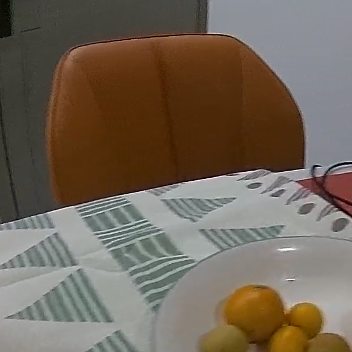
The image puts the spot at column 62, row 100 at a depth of 64.6 centimetres.
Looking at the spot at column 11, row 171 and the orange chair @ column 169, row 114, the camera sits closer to the orange chair @ column 169, row 114.
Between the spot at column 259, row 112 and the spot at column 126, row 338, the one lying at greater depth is the spot at column 259, row 112.
